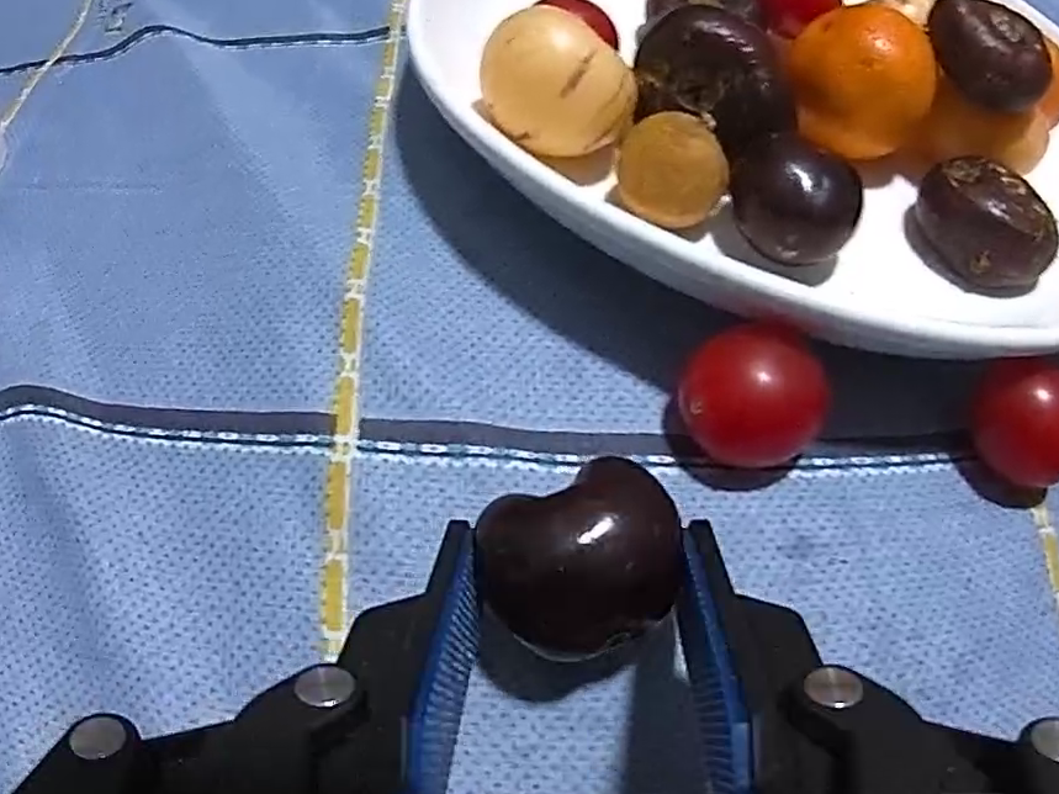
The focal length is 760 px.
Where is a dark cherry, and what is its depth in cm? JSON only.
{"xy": [578, 555], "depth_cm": 10.4}
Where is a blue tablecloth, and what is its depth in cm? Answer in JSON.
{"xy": [157, 287], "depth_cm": 17.4}
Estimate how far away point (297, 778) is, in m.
0.062
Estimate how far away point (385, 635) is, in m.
0.090
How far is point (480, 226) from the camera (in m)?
0.192
